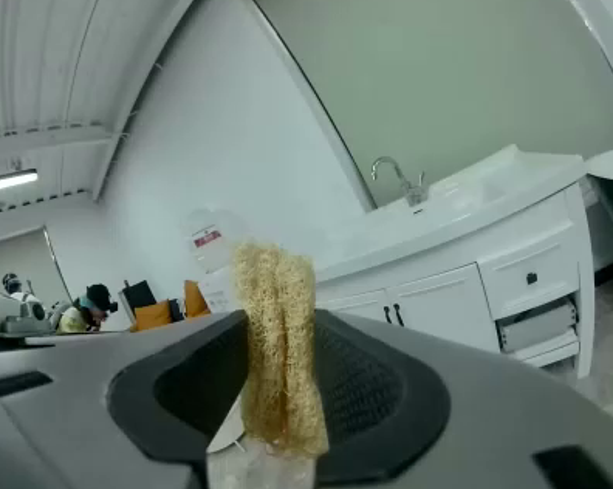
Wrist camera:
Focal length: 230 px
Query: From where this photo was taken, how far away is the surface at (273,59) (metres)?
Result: approximately 1.110 m
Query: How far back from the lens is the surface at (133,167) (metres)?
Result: approximately 2.322 m
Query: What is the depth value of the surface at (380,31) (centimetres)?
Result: approximately 93.2 cm
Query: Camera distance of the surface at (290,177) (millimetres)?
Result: approximately 1366 mm
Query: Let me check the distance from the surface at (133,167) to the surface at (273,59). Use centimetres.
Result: approximately 231.5 cm
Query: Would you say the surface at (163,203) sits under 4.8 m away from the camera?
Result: yep
